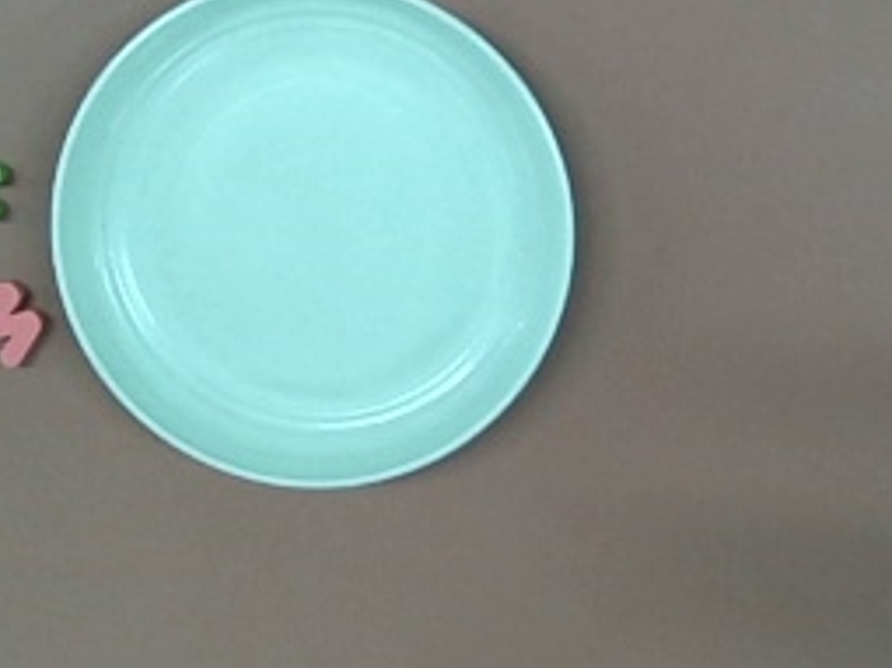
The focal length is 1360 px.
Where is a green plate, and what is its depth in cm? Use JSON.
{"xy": [313, 232], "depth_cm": 53.3}
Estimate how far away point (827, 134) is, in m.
0.525
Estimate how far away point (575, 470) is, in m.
0.551
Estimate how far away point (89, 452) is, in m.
0.559
